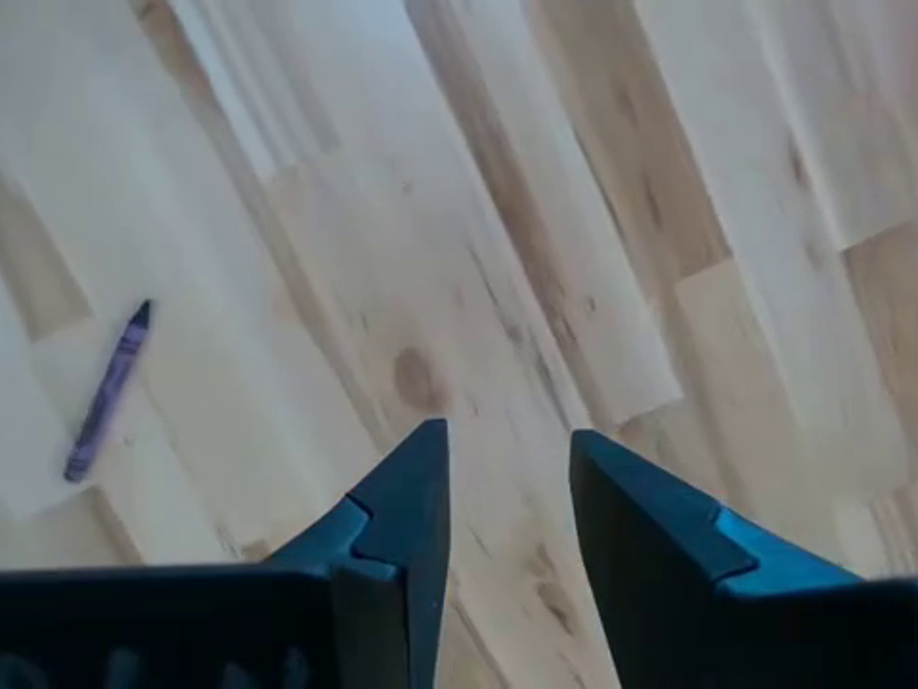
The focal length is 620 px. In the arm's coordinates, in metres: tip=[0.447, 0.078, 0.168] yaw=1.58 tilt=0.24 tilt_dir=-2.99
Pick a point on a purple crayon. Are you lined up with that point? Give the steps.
Purple crayon: at (87, 443)
Where the gripper would land: (500, 339)
Error right in the image: about -0.189 m
Error up in the image: about -0.048 m
Image right, in the arm's axes = (cos(yaw), sin(yaw)) = (cos(1.58), sin(1.58)) = (-0.009, 1.000)
Image up, in the arm's axes = (-sin(yaw), cos(yaw)) = (-1.000, -0.009)
Move = error right * image right + error up * image up = -0.189 * (-0.009, 1.000) + (-0.048) * (-1.000, -0.009) = (0.050, -0.189) m
New position = tip + move = (0.447, 0.078) + (0.050, -0.189) = (0.497, -0.111) m
Length of the move = sqrt(0.050^2 + (-0.189)^2) = 0.196 m
Lined up (within 0.02 m)? 0.196 >= 0.02, so no
